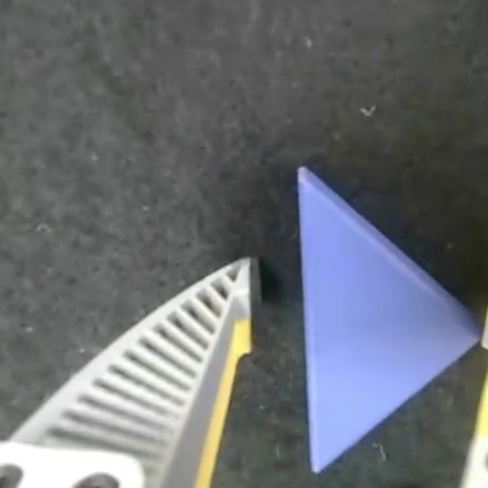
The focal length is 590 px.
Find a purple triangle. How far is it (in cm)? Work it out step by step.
Pixel: (367, 324)
Edges: (304, 319), (468, 312)
Size in pixels = √((468 - 304)² + (319 - 312)²) = 164 px
True size ≈ 3.3 cm
Depth = focal length × true size / size in pixels = 590 × 3.3 / 164 = 11.9 cm
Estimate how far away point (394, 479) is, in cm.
13.7
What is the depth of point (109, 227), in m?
0.11
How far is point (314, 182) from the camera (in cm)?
11.0
